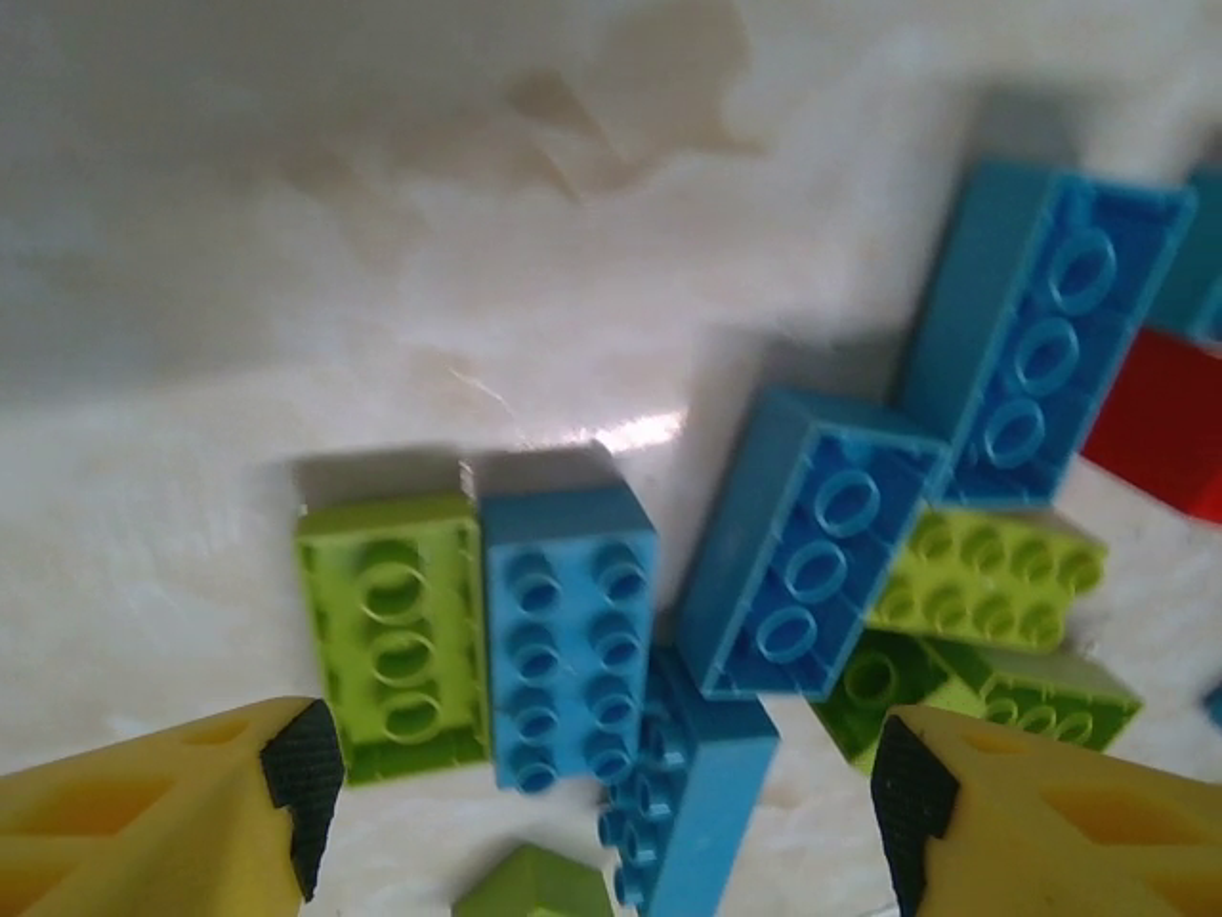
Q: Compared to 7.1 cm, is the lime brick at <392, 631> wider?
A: No
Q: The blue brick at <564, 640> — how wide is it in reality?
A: 3 cm
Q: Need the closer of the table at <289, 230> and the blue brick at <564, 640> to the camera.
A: The table
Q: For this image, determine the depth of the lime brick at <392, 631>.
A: 14 cm
